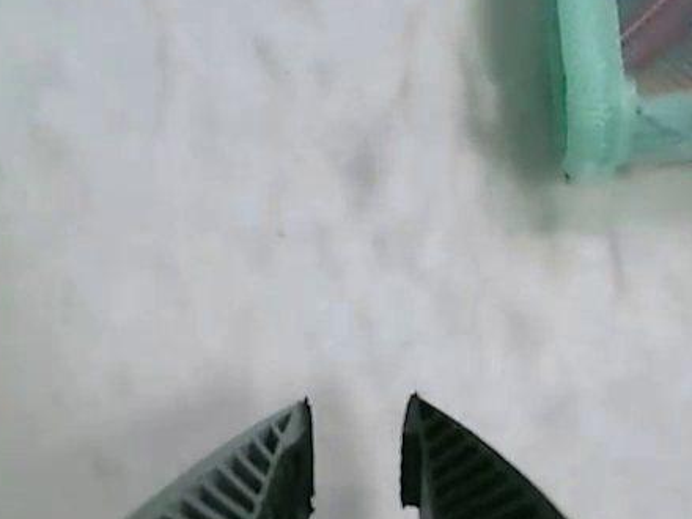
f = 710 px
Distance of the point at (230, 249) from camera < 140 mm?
no
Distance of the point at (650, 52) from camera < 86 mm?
no
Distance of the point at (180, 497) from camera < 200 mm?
yes
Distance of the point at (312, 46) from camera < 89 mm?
no
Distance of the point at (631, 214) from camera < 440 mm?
yes
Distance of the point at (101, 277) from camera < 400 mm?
yes
